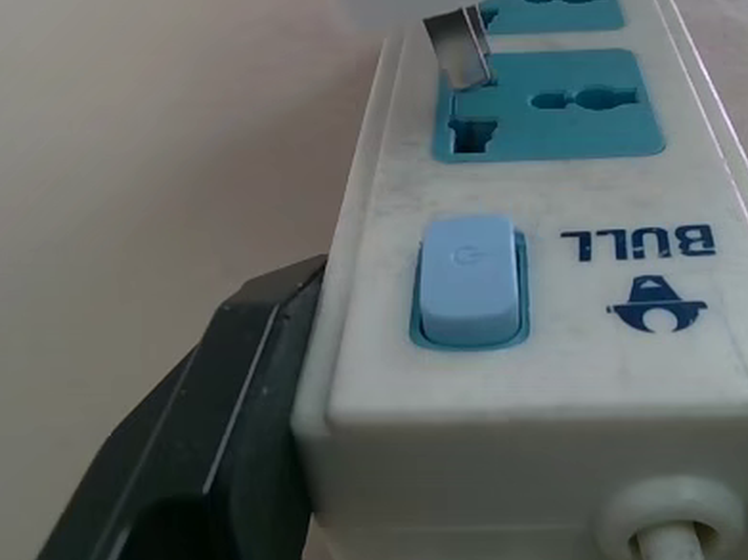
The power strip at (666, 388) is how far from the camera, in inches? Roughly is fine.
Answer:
3 in
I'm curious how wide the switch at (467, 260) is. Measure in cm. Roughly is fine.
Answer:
1 cm
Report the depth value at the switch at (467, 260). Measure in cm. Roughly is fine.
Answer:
9 cm
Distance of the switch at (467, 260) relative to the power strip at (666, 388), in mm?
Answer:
26 mm
